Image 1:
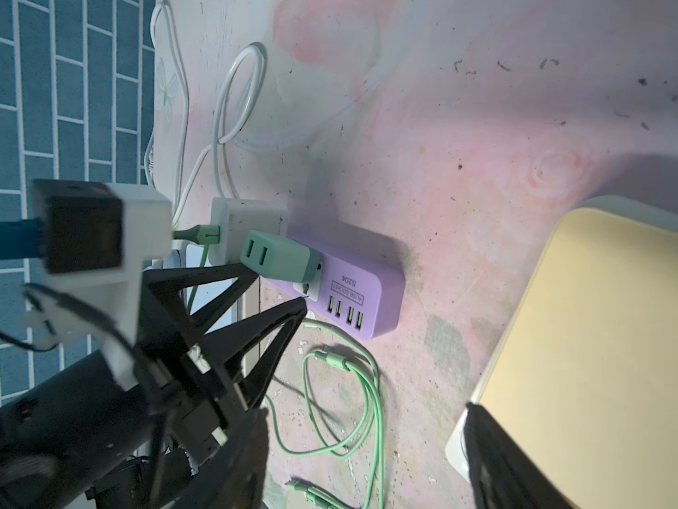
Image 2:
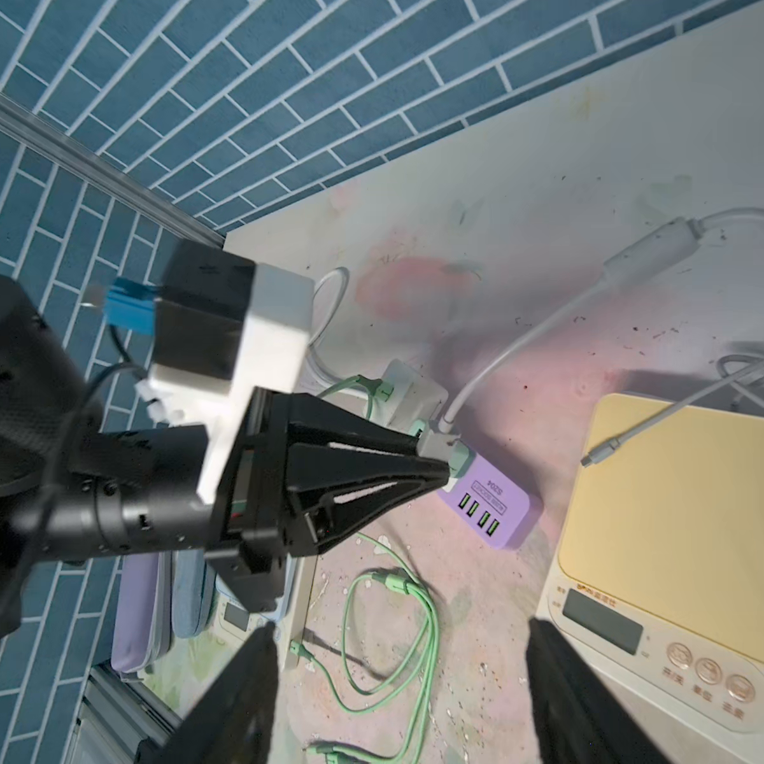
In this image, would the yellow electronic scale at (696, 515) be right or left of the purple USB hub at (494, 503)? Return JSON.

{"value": "right"}

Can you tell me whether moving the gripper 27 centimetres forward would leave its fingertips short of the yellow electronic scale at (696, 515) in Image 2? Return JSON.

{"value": false}

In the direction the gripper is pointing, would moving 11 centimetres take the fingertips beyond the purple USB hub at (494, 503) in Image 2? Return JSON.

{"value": false}

